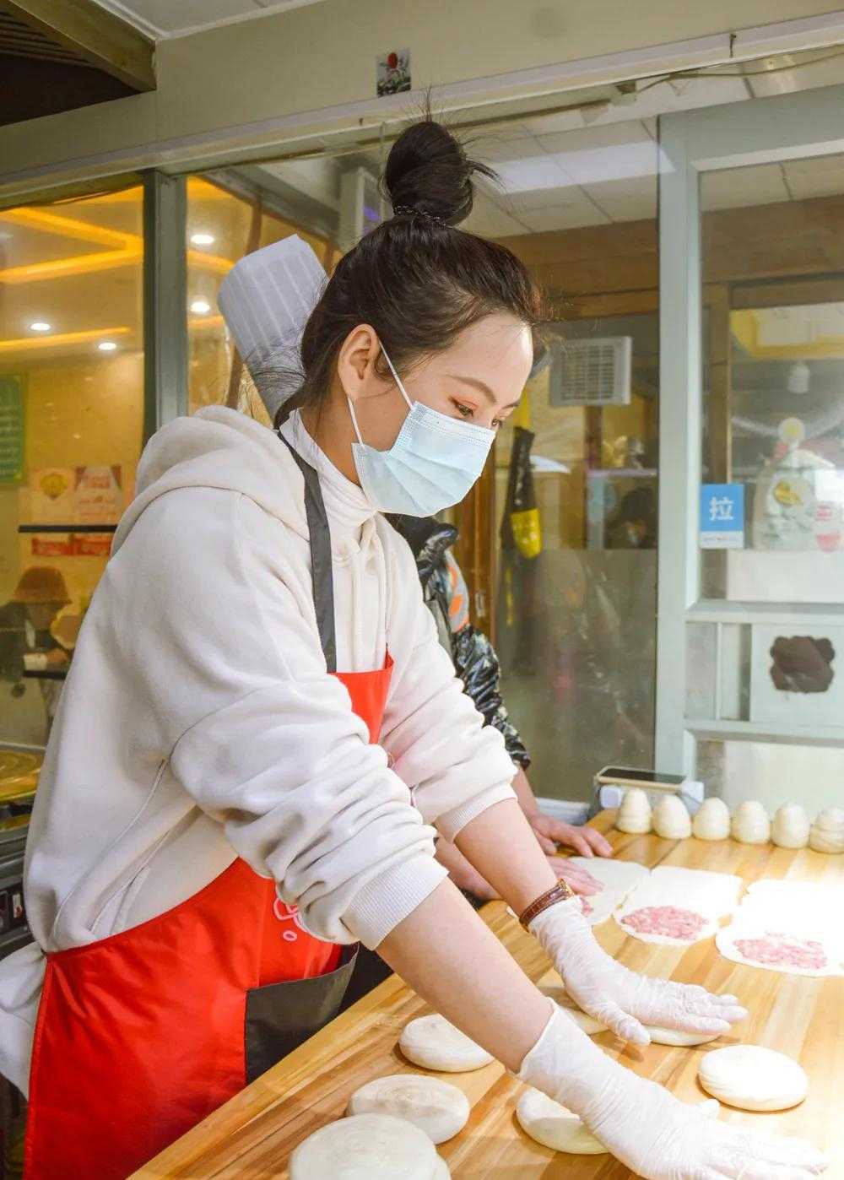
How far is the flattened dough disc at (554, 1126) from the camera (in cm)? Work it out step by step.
Edges: (518, 1099), (603, 1153)
True size: about 10.7 cm
Size in pixels = sqrt((603 - 518)^2 + (1153 - 1099)^2) = 101 px
Focal length: about 1010 px
Depth = focal length * true size / size in pixels = 1010 * 10.7 / 101 = 107.0 cm
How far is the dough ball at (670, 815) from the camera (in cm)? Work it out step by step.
Edges: (672, 794), (672, 840)
True size: about 9.9 cm
Size in pixels = 840 - 794 = 46 px
Depth = focal length * true size / size in pixels = 1010 * 9.9 / 46 = 217.4 cm
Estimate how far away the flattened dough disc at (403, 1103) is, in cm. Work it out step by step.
Edges: (360, 1087), (466, 1124)
True size: about 12.3 cm
Size in pixels = sqrt((466 - 360)^2 + (1124 - 1087)^2) = 112 px
Depth = focal length * true size / size in pixels = 1010 * 12.3 / 112 = 110.9 cm
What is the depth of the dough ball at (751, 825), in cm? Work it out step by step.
Edges: (751, 801), (751, 845)
True size: about 9.4 cm
Size in pixels = 845 - 801 = 44 px
Depth = focal length * true size / size in pixels = 1010 * 9.4 / 44 = 215.8 cm
